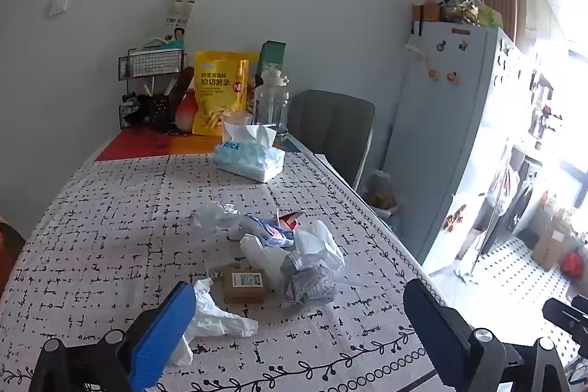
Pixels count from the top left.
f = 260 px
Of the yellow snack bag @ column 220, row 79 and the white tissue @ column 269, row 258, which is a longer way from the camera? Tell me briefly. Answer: The yellow snack bag, I'd say.
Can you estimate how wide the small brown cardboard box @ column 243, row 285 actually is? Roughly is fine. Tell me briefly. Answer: Just about 0.05 m.
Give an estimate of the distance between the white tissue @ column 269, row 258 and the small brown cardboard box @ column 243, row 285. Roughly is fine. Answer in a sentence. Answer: That's roughly 0.04 m.
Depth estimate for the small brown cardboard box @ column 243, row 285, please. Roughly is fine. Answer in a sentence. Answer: It's 0.27 m away.
